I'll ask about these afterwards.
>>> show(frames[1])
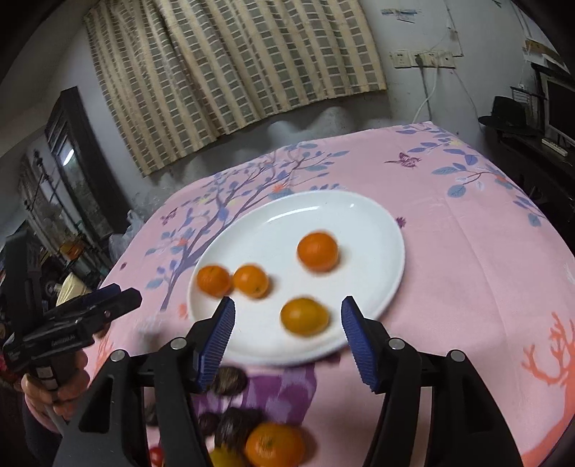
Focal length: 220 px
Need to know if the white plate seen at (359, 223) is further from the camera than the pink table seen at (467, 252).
Yes.
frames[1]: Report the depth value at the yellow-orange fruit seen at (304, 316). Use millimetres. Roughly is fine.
169 mm.
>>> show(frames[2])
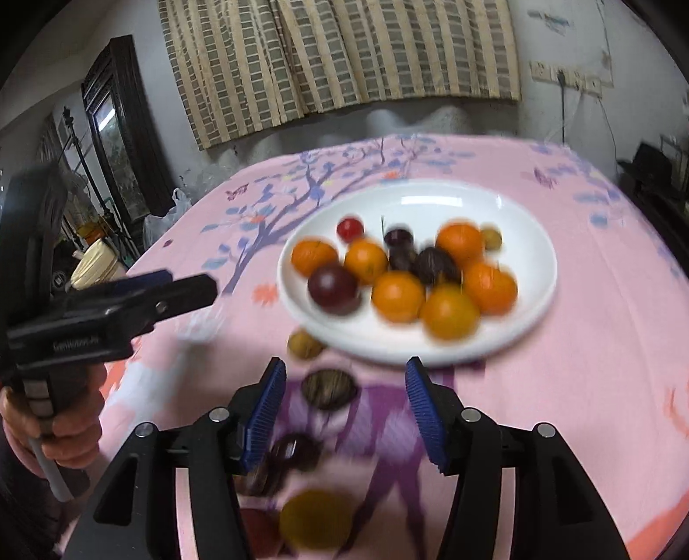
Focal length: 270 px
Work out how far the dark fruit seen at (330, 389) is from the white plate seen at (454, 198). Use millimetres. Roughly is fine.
259 mm.
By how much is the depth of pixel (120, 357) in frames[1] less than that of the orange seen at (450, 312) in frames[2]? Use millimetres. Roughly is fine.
99 mm.
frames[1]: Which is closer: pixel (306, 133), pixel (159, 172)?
Pixel (306, 133).
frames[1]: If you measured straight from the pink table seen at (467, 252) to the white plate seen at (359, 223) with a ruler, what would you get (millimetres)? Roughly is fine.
138 mm.
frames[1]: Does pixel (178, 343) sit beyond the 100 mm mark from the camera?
No.
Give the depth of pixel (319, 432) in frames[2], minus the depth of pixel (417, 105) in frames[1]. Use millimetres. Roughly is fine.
-601 mm.
